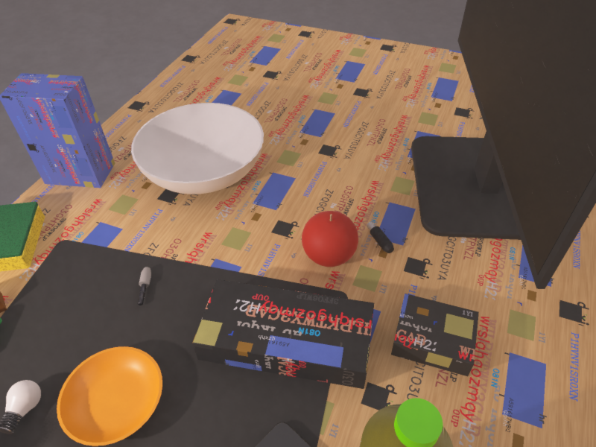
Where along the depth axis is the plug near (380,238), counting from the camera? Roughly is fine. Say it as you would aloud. six hundred fifty-five millimetres
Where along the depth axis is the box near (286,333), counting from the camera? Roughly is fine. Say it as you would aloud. five hundred thirty millimetres
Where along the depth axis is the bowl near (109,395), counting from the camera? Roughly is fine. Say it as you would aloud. five hundred twenty-one millimetres
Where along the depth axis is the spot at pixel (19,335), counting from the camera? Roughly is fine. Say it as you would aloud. five hundred seventy-eight millimetres
